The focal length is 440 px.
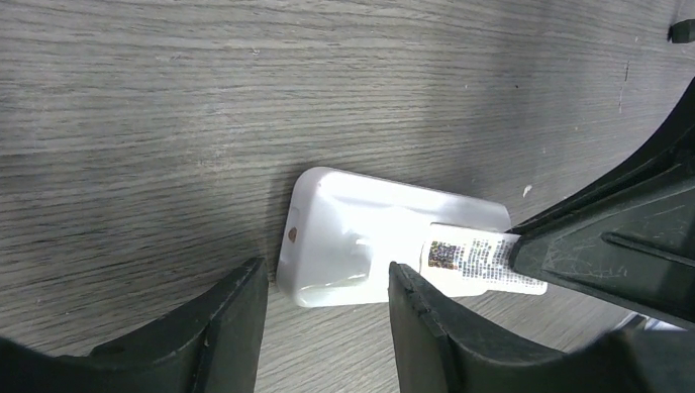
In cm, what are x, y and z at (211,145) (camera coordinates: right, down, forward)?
(-4.1, -1.5, 13.0)

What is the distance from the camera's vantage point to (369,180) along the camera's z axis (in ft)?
0.509

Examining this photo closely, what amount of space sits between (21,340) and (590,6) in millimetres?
328

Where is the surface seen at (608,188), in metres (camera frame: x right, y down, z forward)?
(0.108, -0.003, 0.184)

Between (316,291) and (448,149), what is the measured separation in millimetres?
101

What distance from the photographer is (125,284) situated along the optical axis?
0.121 metres

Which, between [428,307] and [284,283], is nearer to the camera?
[428,307]

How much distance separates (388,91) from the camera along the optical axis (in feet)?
0.574

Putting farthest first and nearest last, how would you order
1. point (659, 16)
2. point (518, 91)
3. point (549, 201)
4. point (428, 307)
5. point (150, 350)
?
point (659, 16)
point (549, 201)
point (518, 91)
point (428, 307)
point (150, 350)

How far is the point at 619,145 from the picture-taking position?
0.367 metres

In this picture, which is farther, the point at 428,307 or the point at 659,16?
the point at 659,16

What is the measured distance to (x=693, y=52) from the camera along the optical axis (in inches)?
17.63

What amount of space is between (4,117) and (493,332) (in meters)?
0.115

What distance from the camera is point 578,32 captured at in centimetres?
27.4

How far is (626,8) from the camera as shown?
316 millimetres

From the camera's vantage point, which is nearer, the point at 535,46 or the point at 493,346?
the point at 493,346

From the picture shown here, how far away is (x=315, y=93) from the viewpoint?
152 mm

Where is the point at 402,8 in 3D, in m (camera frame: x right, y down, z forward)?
(0.021, -0.072, 0.171)

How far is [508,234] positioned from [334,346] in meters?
0.087

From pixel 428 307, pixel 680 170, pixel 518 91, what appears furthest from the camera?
pixel 518 91

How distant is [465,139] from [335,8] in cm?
9.8

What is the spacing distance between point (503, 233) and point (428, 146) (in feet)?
0.164

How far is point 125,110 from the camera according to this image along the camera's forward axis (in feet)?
0.368
